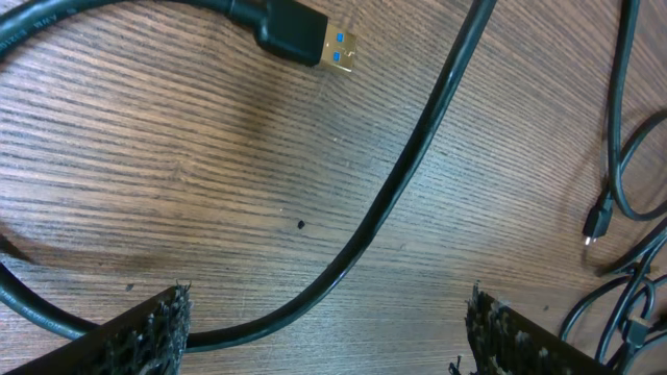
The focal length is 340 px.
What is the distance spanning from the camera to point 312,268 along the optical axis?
0.469 feet

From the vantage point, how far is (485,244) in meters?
0.190

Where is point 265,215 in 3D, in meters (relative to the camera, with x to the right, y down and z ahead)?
(-0.025, 0.010, 0.124)

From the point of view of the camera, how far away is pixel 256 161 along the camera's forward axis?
0.115 metres

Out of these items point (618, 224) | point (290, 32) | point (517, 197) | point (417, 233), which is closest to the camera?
point (290, 32)

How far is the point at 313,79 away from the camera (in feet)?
0.370

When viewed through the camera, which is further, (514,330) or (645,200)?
(645,200)

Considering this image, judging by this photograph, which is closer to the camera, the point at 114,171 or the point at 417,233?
the point at 114,171

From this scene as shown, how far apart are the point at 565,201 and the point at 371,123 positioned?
0.514ft

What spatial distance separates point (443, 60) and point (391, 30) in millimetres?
27

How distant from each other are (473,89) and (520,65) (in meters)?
0.028

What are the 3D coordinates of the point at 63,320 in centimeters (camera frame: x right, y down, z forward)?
(-7.9, 3.8, 9.7)

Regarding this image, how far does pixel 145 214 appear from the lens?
0.106m

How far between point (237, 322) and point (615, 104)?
0.224 m

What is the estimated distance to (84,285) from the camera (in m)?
0.107

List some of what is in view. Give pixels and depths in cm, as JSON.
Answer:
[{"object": "small plug", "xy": [592, 225], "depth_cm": 22.7}, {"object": "USB plug", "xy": [309, 38], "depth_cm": 9.8}]

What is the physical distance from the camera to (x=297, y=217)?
13.0 centimetres

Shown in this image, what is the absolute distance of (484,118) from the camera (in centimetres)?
15.3
